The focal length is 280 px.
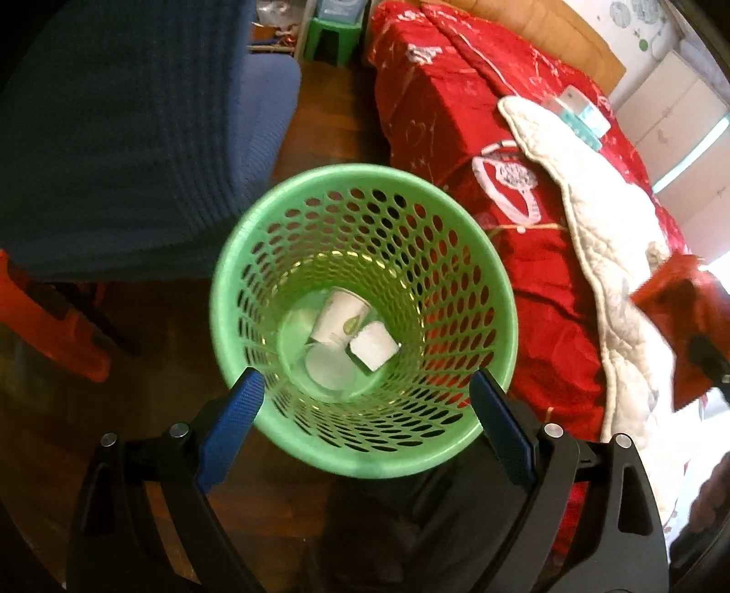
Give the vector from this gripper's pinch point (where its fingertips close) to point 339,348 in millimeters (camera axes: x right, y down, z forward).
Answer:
(-43, 48, 298)

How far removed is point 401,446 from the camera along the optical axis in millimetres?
210

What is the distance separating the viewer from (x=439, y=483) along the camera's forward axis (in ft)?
0.73

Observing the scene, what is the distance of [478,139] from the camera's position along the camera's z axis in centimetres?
37.5

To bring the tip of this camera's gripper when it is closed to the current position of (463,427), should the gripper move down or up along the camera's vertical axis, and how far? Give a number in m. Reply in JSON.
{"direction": "down", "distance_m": 0.078}

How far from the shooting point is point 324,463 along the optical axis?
0.535 ft

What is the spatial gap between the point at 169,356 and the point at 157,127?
0.64 meters

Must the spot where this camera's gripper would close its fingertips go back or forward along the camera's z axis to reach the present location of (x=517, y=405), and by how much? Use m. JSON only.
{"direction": "back", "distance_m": 0.049}

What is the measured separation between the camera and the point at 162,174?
126 millimetres

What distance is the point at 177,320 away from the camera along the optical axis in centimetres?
58.8

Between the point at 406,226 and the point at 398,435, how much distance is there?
222 mm

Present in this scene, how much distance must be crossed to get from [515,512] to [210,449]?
246mm

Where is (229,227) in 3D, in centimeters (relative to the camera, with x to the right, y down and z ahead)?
(-11.6, -5.7, 21.3)

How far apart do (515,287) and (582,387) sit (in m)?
0.14

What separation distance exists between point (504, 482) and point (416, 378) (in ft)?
0.62

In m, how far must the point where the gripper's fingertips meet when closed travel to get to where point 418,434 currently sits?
0.14

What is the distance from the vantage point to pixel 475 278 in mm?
293

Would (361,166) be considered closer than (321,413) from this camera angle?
Yes

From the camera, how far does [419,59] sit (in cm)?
52.2

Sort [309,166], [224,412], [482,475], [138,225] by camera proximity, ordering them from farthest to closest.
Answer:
[309,166] → [482,475] → [138,225] → [224,412]

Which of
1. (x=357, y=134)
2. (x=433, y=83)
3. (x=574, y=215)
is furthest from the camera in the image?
(x=357, y=134)

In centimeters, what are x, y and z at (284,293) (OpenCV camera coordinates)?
(-12.1, -0.2, 40.1)

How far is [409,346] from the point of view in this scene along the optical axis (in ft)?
1.34

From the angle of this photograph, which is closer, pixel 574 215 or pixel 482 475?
pixel 482 475

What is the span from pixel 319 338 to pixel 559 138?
1.637ft

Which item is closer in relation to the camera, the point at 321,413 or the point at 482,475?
the point at 482,475

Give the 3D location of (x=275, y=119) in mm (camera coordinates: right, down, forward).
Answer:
(-115, -221, 291)
